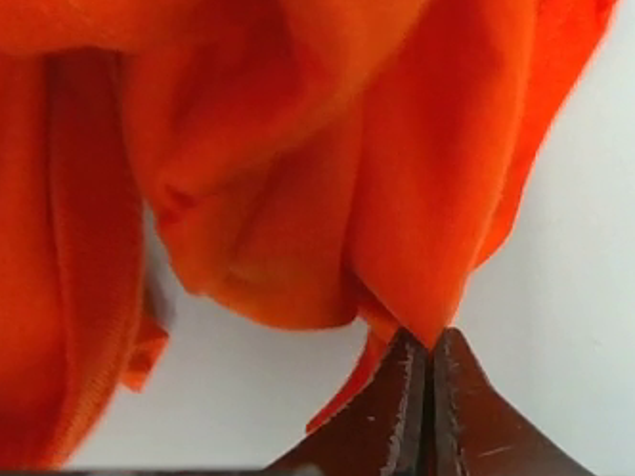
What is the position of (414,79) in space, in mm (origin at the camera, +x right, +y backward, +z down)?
(18, -139, -29)

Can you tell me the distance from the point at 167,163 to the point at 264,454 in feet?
0.30

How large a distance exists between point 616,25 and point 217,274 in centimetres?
12.0

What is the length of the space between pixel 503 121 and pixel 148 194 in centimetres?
6.6

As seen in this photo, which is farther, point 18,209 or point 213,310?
point 213,310

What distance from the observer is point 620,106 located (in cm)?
18.6

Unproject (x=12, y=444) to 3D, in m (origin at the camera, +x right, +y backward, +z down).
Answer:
(-0.056, -0.147, 0.038)

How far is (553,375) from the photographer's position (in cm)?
19.4

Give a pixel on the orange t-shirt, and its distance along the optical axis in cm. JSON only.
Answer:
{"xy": [257, 27], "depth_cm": 12.9}

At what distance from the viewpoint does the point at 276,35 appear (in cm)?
12.7

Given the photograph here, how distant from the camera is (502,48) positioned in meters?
0.14

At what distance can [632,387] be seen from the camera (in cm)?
19.4

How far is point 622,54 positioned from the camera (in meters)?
0.18

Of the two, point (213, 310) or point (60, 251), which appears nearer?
point (60, 251)

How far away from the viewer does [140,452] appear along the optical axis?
197 mm

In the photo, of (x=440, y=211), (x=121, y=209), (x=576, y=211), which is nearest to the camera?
(x=440, y=211)

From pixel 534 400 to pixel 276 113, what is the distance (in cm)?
11.4

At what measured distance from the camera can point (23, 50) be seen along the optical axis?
0.399 ft
